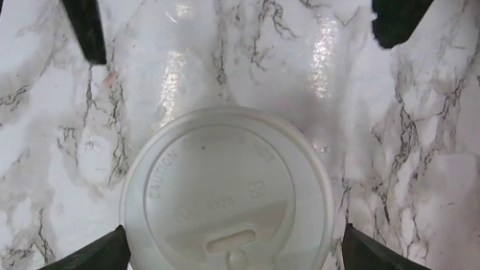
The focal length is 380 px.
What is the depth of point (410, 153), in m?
0.26
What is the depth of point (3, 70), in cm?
27.6
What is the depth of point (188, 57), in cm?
27.0
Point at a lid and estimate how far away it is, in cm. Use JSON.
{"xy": [226, 208], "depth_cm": 14.4}
